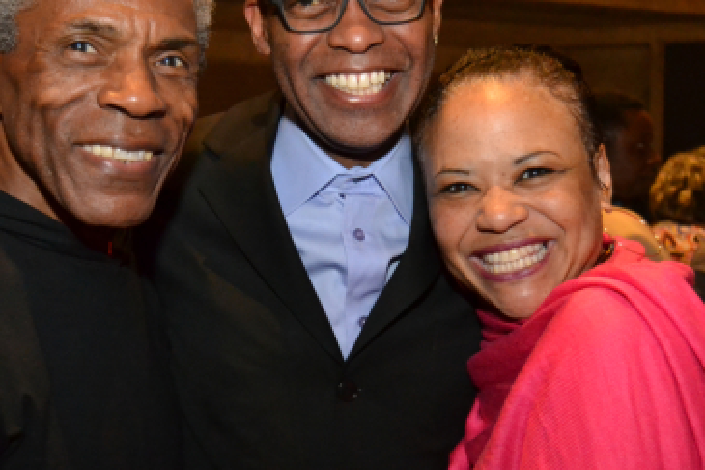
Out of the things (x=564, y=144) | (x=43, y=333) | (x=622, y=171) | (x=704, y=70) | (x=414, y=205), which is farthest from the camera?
(x=704, y=70)

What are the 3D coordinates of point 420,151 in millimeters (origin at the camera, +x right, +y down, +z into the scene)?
(123, -151, 1692)

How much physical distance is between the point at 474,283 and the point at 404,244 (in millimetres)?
286

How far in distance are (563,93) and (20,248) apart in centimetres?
91

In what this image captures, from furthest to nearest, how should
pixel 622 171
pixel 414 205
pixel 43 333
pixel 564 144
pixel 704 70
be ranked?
1. pixel 704 70
2. pixel 622 171
3. pixel 414 205
4. pixel 564 144
5. pixel 43 333

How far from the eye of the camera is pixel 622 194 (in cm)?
397

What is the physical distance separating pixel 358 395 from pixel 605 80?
29.9 feet

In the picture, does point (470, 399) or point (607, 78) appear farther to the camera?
point (607, 78)

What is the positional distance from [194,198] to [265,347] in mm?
362

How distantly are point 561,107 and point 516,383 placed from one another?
49 cm

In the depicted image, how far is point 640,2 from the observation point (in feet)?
30.4

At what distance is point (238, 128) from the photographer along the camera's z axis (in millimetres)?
1990

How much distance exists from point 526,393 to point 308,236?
0.66 m

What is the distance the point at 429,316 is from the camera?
69.7 inches

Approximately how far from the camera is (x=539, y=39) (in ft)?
32.2

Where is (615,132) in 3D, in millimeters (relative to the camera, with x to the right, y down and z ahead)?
(1092, -425, 3872)

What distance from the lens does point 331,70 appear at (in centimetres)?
182

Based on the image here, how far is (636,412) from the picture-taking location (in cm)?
124

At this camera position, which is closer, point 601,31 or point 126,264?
point 126,264

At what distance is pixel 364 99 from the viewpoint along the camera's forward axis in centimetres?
183

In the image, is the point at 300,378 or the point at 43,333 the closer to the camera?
the point at 43,333

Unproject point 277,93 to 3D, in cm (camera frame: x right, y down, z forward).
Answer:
(-17, -31, 204)

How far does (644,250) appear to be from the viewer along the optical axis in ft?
5.15
